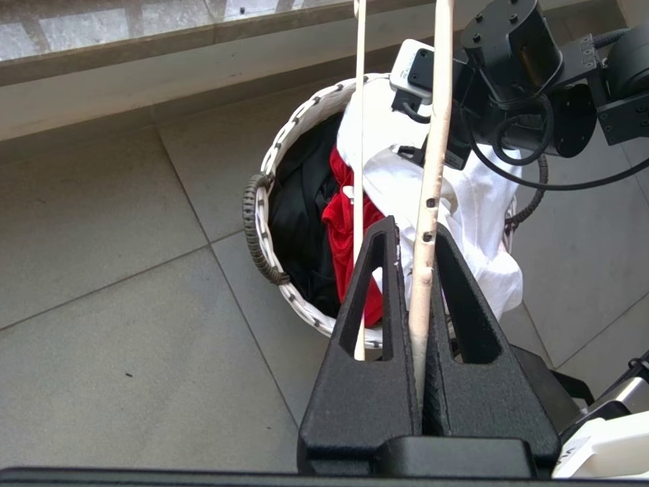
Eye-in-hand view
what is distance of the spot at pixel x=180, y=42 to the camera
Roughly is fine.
About 25in
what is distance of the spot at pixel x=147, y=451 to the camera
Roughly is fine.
About 31in
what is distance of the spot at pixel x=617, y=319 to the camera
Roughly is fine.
About 47in
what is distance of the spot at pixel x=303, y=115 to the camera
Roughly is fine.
About 23in
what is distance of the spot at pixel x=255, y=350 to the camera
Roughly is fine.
About 34in
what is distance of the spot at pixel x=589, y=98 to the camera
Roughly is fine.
About 12in
